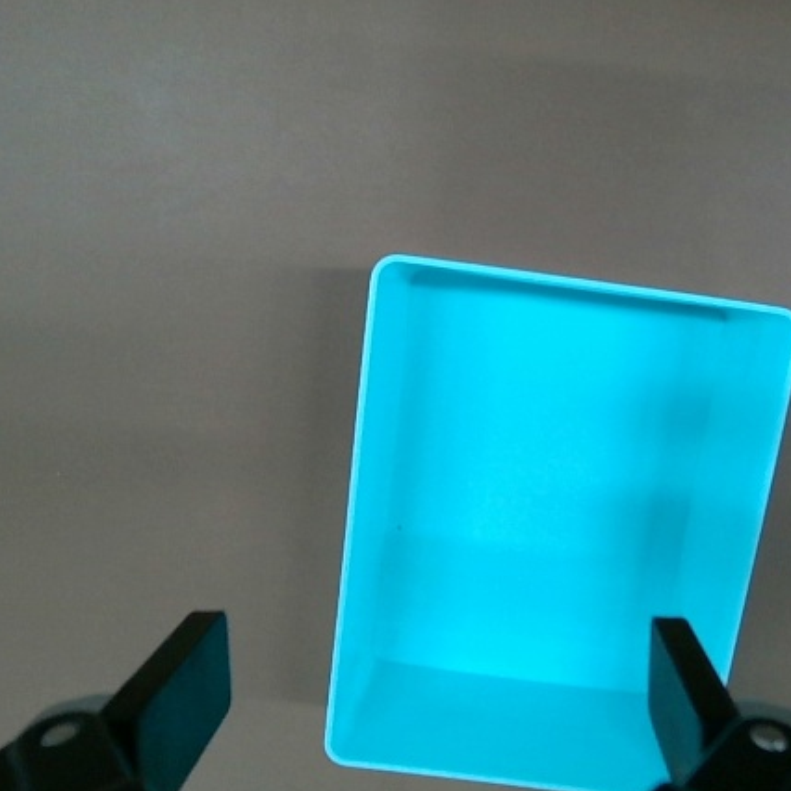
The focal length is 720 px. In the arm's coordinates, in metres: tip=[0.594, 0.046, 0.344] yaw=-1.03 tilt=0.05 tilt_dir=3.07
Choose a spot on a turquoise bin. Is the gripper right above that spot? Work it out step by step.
Turquoise bin: pixel (565, 452)
Going straight down, the gripper lands at: (485, 383)
Gap right in the picture ≈ 0.055 m
Gap up in the picture ≈ -0.048 m
Picture right, in the arm's axes = (cos(yaw), sin(yaw)) = (cos(-1.03), sin(-1.03)) = (0.515, -0.857)
Picture up, in the arm's axes = (-sin(yaw), cos(yaw)) = (0.857, 0.515)
Move = gap right · picture right + gap up · picture up = 0.055 · (0.515, -0.857) + (-0.048) · (0.857, 0.515) = (-0.013, -0.072) m
Goal = tip + move = (0.594, 0.046) + (-0.013, -0.072) = (0.581, -0.026) m
Length of the move = √((-0.013)² + (-0.072)²) = 0.073 m
Lined up (within 0.02 m)? 0.073 ≥ 0.02, so no
